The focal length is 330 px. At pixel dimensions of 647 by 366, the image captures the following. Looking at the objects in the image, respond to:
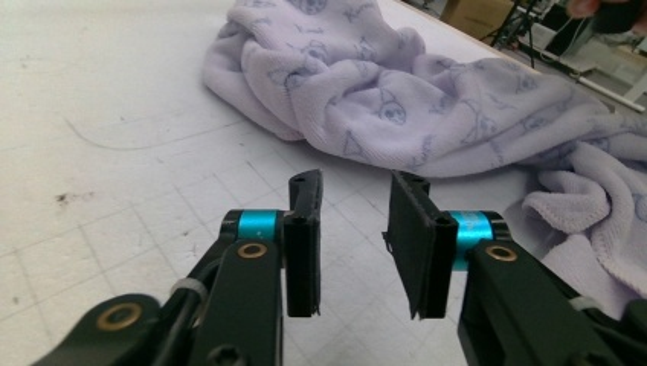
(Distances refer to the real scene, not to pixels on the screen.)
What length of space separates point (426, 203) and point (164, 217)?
0.111 metres

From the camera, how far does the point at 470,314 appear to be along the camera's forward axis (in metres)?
0.072

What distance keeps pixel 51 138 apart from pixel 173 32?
14.3 centimetres

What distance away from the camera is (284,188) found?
171mm

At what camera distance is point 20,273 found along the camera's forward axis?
0.112 meters

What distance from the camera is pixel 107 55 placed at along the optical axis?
0.216 m

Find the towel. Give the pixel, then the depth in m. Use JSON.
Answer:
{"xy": [428, 98], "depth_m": 0.210}

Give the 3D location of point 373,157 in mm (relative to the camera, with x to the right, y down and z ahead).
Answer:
(27, -13, 179)

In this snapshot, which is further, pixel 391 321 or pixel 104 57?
pixel 104 57

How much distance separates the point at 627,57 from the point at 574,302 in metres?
4.044

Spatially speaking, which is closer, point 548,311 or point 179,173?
point 548,311

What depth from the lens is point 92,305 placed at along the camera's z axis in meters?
0.111

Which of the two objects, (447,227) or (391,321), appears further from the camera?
(391,321)

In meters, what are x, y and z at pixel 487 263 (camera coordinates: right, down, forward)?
(0.033, 0.016, 0.066)

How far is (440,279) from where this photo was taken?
0.251 ft

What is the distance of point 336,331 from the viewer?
4.90 inches

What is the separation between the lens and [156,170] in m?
0.159

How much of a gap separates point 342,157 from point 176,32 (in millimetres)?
176
